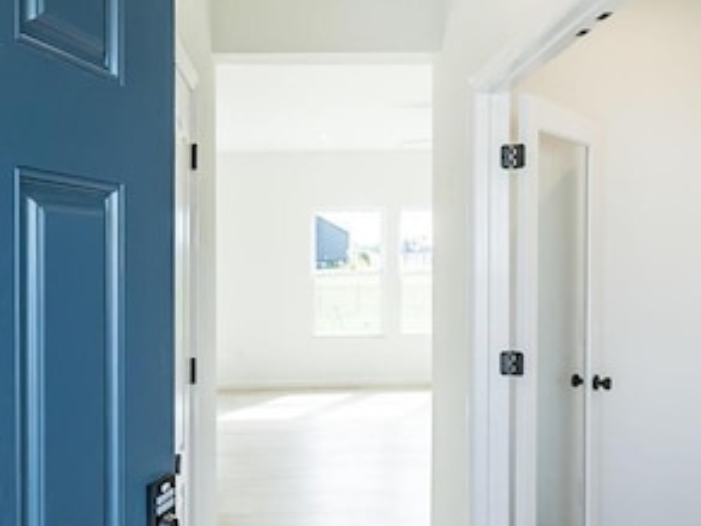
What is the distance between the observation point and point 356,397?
29.8 ft

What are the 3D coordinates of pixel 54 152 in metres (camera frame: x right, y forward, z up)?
(-0.33, 0.87, 0.12)

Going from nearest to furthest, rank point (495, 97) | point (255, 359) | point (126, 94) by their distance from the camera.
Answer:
point (126, 94)
point (495, 97)
point (255, 359)

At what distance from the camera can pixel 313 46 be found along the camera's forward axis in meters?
3.67

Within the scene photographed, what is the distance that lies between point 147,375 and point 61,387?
0.22 m

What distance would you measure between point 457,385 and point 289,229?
638 centimetres

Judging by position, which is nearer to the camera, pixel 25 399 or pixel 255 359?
pixel 25 399

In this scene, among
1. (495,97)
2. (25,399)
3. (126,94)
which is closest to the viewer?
(25,399)

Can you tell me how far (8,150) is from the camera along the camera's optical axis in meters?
0.79

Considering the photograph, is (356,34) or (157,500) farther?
(356,34)

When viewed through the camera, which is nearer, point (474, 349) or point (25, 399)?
point (25, 399)

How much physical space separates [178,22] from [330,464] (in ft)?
14.4

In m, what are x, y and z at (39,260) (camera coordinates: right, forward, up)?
(-0.34, 0.85, 0.00)

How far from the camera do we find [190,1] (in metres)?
2.72

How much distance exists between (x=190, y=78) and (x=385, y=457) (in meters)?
4.32

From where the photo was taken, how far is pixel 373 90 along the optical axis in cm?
626

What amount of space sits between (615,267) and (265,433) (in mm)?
4000

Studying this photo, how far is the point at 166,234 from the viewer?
3.89 feet

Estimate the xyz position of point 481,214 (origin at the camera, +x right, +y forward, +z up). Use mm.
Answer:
(464, 3074, 180)

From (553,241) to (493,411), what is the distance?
85cm

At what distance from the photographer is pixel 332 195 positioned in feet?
31.9

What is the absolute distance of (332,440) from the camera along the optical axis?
6.99 m

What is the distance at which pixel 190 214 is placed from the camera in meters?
3.02
